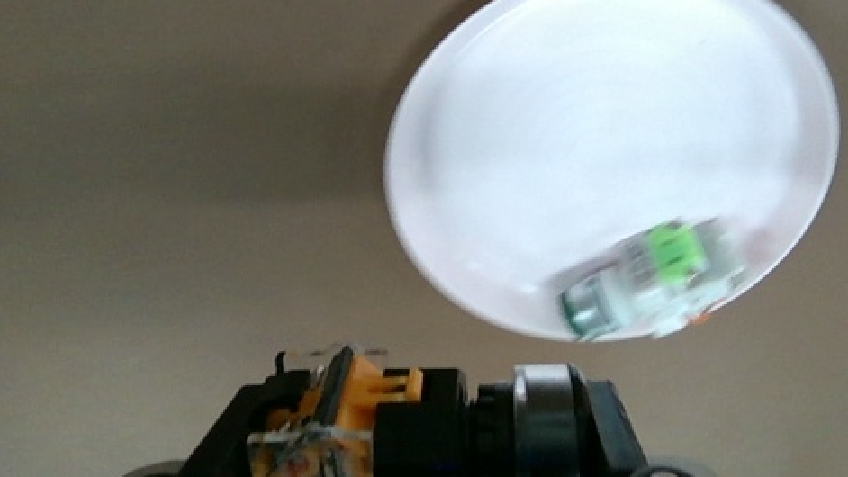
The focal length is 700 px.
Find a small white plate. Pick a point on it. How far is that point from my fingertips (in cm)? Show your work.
Where the fingertips would meet: pixel (426, 409), depth ≈ 16.4 cm
Small white plate: pixel (622, 98), depth ≈ 28.7 cm
Forward = object depth - fingertip depth = 28.7 - 16.4 = 12.3 cm
Right of the fingertips ≈ 7.2 cm
Down from the fingertips ≈ -8.3 cm
Total distance = √(forward² + right² + down²) = √(12.3² + 7.2² + (-8.3)²) = 16.5 cm
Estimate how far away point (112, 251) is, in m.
0.33
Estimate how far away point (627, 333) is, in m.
0.32
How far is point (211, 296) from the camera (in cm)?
34.7
